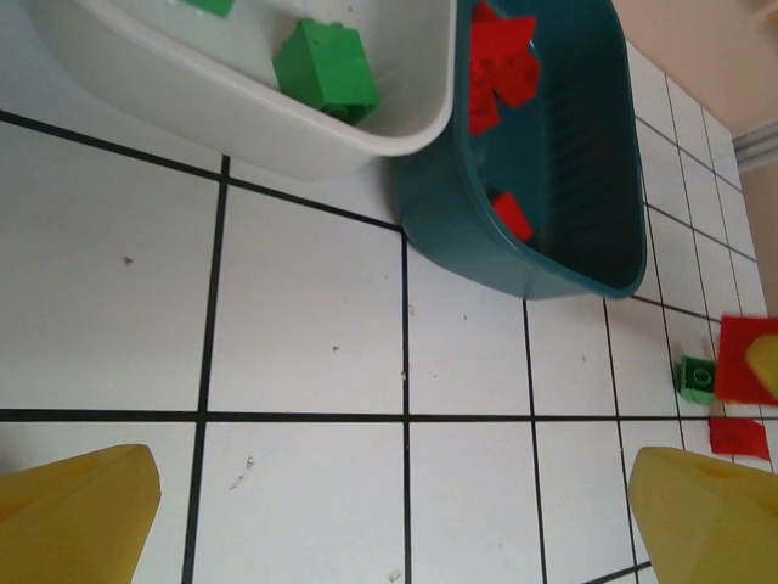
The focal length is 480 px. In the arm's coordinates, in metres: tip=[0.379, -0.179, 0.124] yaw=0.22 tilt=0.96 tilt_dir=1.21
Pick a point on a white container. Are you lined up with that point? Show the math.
White container: pixel (244, 110)
Spot straight below the gripper: (204, 456)
Offset right in the picture: about -0.015 m, after correcting for the viewing angle (in raw pixels, the point is right of the landing spot)
Offset up in the picture: about 0.115 m
Picture right, in the arm's axes = (cos(yaw), sin(yaw)) = (cos(0.22), sin(0.22)) = (0.976, 0.218)
Picture up, in the arm's axes = (-sin(yaw), cos(yaw)) = (-0.218, 0.976)
Move = offset right * picture right + offset up * picture up = -0.015 * (0.976, 0.218) + 0.115 * (-0.218, 0.976) = (-0.040, 0.109) m
Target = tip + move = (0.379, -0.179) + (-0.040, 0.109) = (0.339, -0.070) m
Length of the move = sqrt((-0.040)^2 + 0.109^2) = 0.116 m
Lined up (within 0.02 m)? 0.116 >= 0.02, so no
